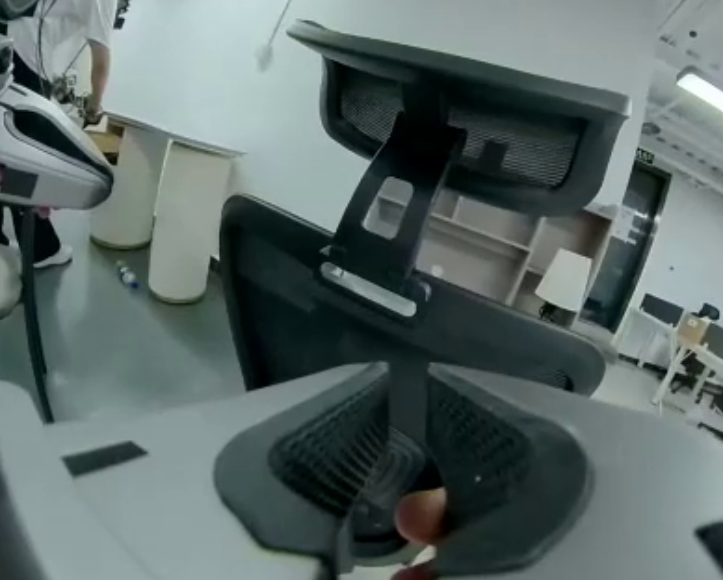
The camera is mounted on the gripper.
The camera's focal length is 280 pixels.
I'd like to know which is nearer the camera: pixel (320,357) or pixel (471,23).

Pixel (320,357).

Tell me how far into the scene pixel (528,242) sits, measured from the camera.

903 mm.

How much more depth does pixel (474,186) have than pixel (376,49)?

125 mm.

